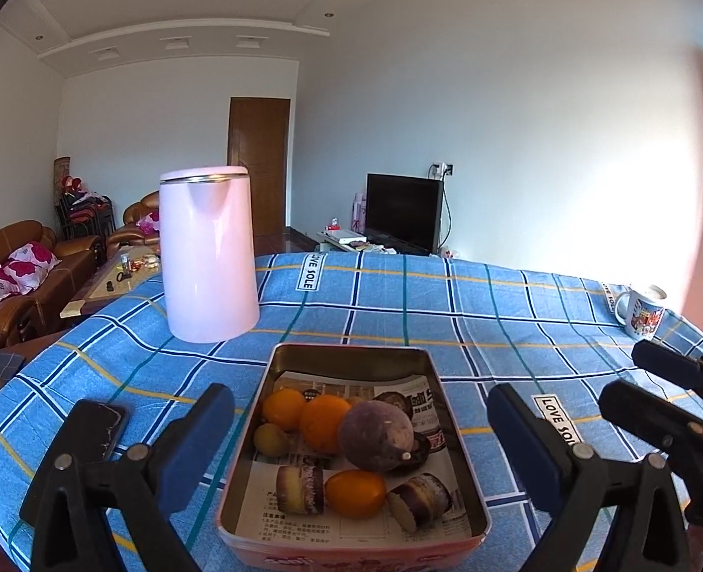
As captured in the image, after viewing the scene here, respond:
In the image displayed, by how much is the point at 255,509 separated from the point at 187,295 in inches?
10.42

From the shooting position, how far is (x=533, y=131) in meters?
1.18

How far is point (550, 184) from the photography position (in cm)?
117.8

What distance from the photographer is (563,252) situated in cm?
118.3

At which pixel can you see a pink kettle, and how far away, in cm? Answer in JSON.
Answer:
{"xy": [207, 256], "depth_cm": 33.4}

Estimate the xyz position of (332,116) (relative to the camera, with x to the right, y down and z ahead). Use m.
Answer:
(-0.217, -1.847, 2.998)

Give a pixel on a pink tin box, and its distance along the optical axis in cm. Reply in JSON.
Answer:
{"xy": [227, 500], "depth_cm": 14.0}

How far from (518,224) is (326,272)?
1282mm

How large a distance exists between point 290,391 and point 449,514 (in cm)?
16.0

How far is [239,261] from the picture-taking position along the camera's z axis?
37.0cm

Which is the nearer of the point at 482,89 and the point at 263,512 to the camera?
the point at 263,512

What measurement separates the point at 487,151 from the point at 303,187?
2867 millimetres

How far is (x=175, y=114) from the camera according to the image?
3.11 m

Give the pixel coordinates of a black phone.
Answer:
(99, 427)

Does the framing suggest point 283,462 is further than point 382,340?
No

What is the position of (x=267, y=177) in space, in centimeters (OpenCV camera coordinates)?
(-122.5, -157.0, 415.4)

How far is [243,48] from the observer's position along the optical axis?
2.99m

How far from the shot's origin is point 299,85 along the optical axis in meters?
3.75

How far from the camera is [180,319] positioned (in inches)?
13.74

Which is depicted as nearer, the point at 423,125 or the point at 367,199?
the point at 423,125

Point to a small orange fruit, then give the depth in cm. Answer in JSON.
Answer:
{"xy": [356, 493], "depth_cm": 15.7}

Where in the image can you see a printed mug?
[642, 312]

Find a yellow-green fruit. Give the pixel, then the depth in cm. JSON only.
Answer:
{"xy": [271, 440], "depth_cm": 19.9}
